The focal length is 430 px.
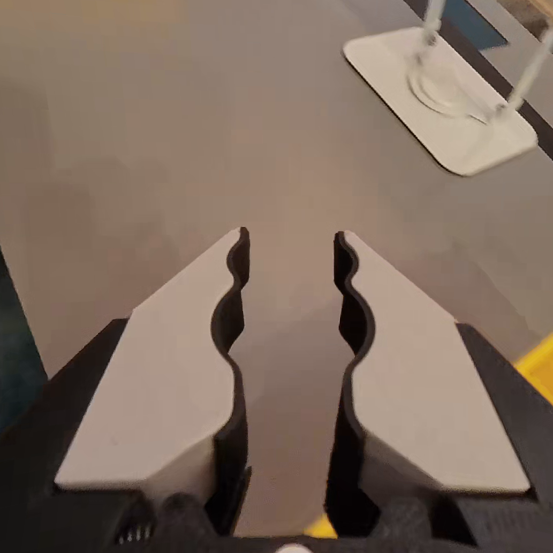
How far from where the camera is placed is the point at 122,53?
0.45 m

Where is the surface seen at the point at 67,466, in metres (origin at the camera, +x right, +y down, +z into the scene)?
(-0.031, 0.028, 0.066)

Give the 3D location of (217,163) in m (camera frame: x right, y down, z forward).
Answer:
(-0.055, -0.105, 0.402)

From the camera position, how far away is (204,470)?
0.07 m

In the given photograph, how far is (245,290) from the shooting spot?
345 millimetres

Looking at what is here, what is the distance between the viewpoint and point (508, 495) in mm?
61

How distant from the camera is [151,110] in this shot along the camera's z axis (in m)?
0.42

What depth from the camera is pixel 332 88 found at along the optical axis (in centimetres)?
48.8

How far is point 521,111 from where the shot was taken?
1.781 ft

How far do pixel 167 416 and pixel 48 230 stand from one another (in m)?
0.31

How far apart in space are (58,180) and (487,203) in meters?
0.41

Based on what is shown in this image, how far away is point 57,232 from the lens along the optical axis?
13.28 inches

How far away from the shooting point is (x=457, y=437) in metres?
0.07

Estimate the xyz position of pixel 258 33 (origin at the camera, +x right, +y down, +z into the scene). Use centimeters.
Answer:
(-2.0, -28.5, 50.9)
